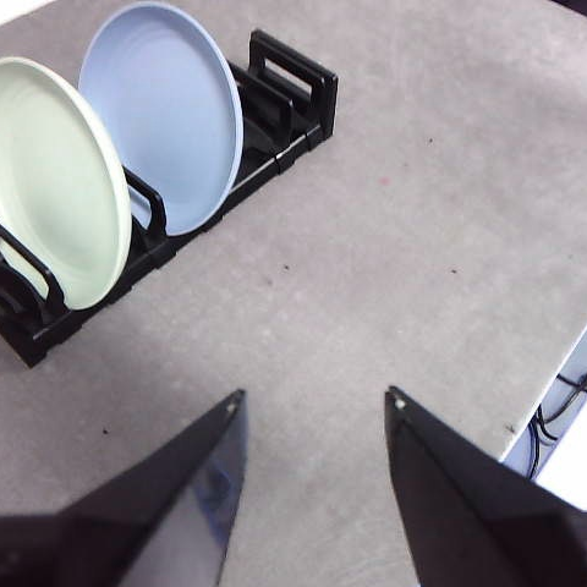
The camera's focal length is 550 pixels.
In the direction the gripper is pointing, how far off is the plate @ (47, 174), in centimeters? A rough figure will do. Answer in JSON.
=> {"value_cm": 36}
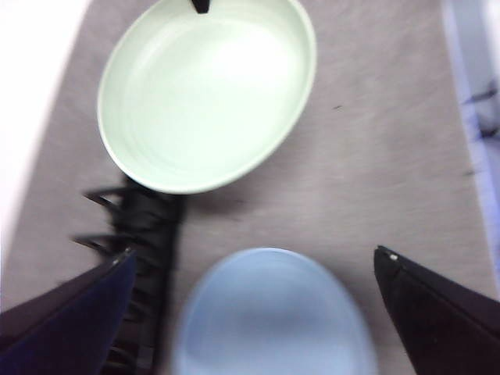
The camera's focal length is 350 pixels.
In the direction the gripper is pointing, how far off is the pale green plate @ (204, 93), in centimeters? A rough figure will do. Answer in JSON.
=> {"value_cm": 25}
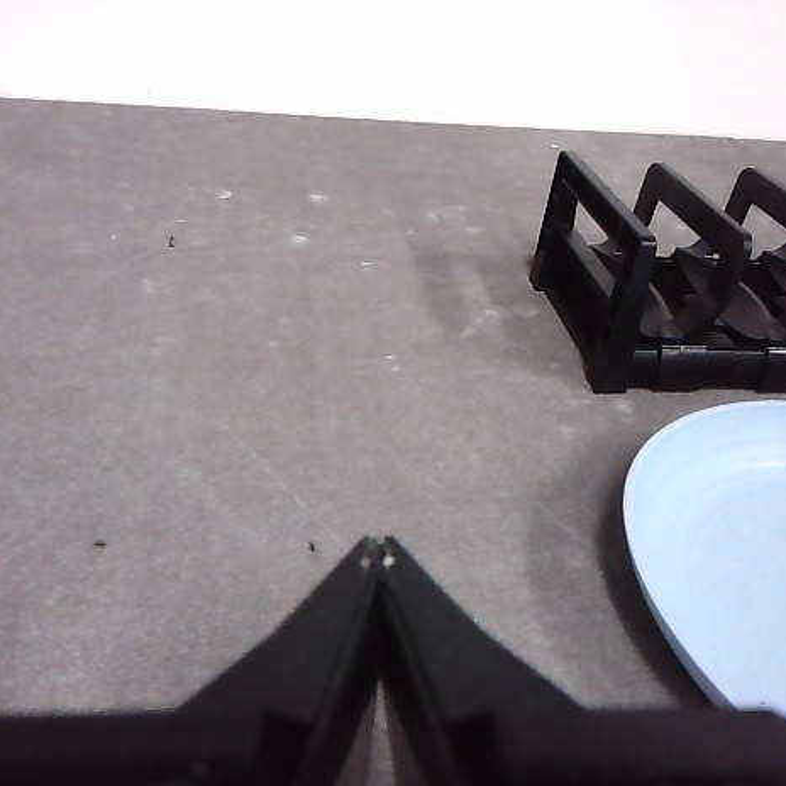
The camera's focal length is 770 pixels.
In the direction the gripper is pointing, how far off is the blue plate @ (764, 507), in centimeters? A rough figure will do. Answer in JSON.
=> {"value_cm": 16}
